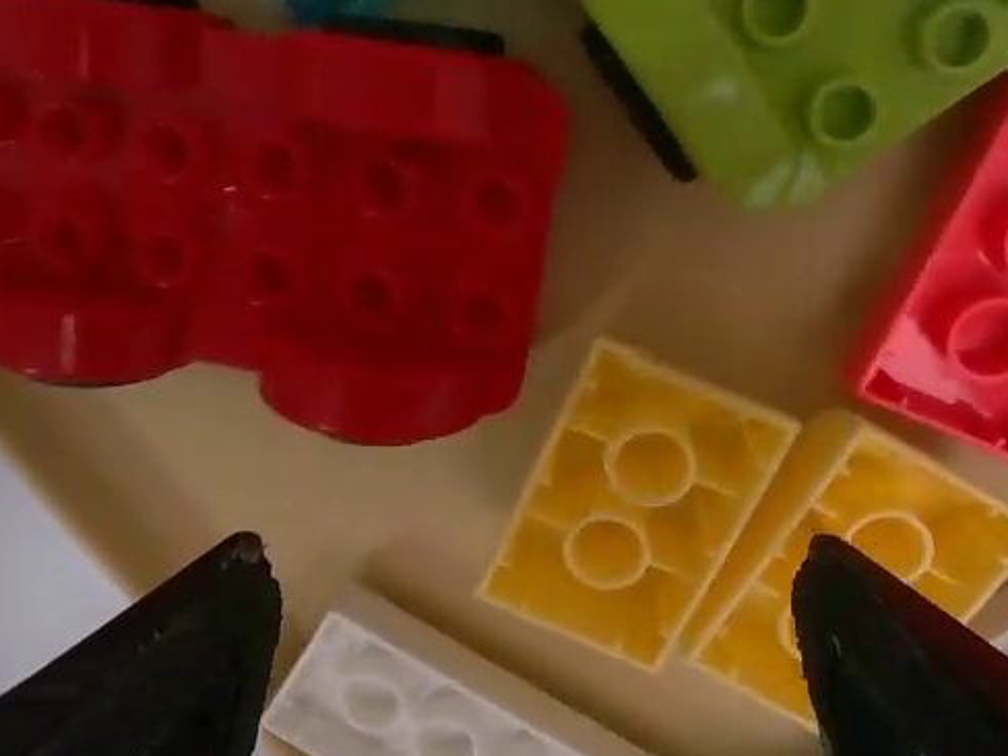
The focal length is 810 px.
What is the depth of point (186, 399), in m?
0.153
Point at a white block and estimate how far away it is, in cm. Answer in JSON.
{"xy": [383, 699], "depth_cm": 15.2}
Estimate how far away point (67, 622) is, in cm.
17.1
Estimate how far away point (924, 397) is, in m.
0.129
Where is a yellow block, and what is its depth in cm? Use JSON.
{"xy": [655, 467], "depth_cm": 12.4}
